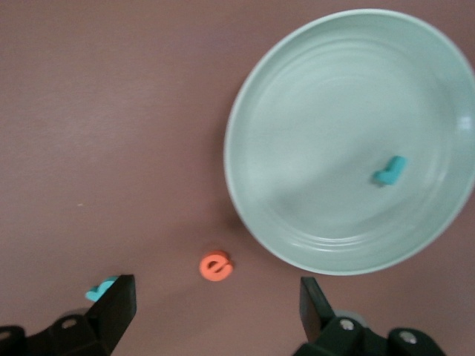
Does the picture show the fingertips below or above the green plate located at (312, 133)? Below.
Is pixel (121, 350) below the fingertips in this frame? Yes.
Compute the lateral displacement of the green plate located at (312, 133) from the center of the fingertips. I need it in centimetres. Right 7.0 cm.
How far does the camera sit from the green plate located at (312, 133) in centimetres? Approx. 22.9 cm.
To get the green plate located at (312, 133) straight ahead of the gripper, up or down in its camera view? Up.
